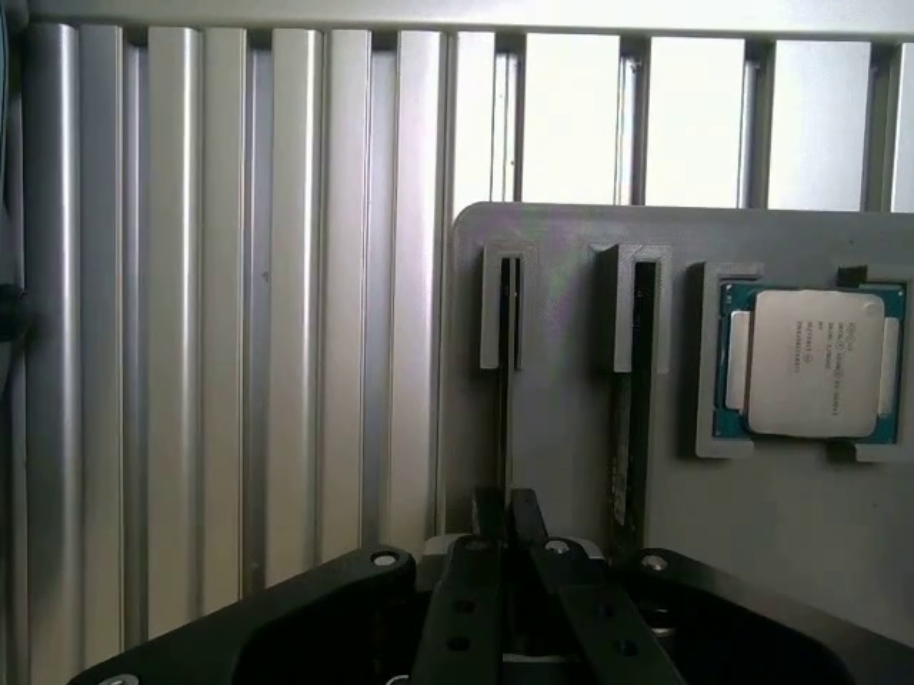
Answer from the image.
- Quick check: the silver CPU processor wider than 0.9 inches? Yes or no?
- Yes.
